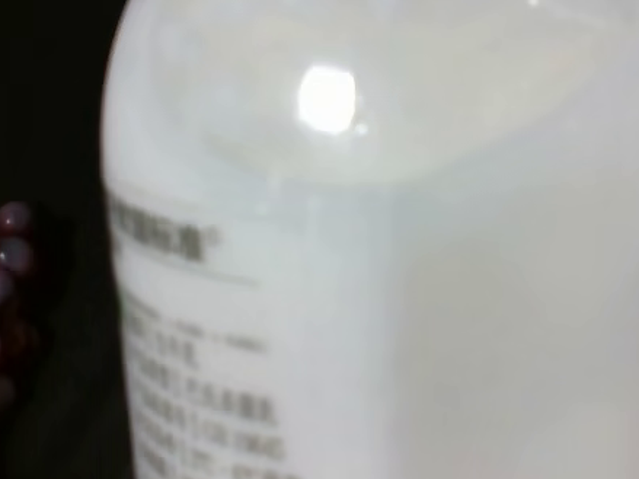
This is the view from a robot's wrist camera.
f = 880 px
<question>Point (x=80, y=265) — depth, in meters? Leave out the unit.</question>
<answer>0.437</answer>
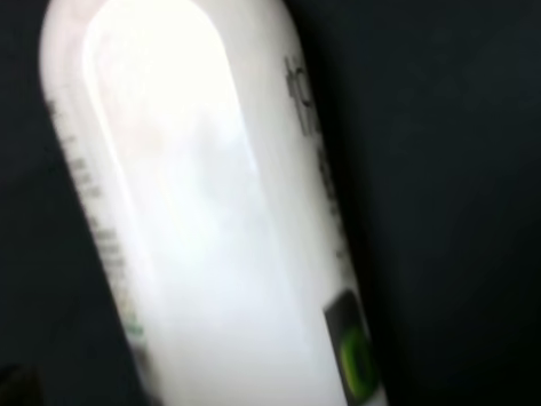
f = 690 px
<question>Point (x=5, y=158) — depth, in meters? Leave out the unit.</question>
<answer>0.180</answer>
